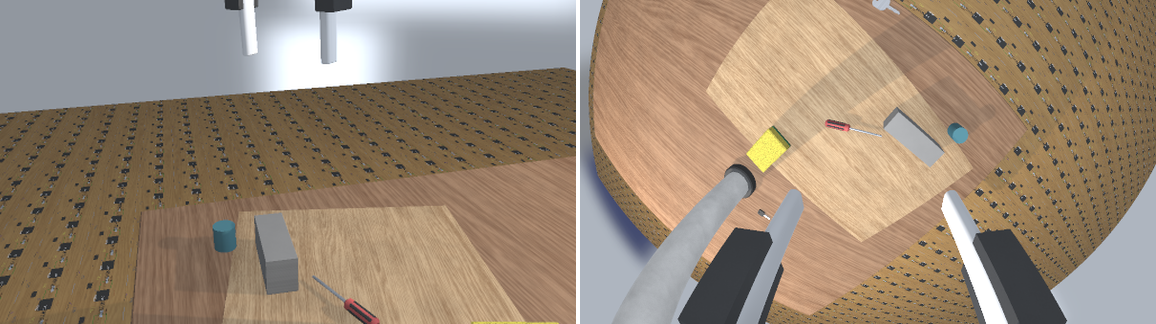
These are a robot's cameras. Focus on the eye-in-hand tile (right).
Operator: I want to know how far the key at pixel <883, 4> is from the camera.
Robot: 304 millimetres
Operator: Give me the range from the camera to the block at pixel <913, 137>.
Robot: 360 millimetres
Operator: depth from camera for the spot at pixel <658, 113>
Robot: 408 millimetres
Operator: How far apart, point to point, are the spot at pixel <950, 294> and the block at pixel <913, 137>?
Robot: 2680 millimetres
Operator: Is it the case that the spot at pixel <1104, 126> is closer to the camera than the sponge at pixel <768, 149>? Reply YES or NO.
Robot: NO
